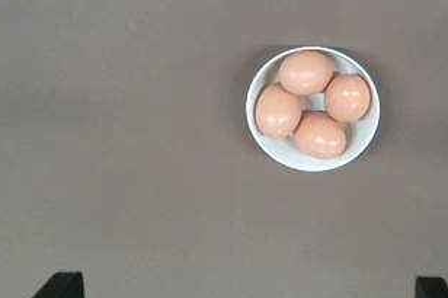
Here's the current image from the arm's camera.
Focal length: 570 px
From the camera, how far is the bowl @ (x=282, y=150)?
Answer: 52.5 centimeters.
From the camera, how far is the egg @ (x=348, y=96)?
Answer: 49.8 centimeters.
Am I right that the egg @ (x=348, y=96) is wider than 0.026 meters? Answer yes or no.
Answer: yes
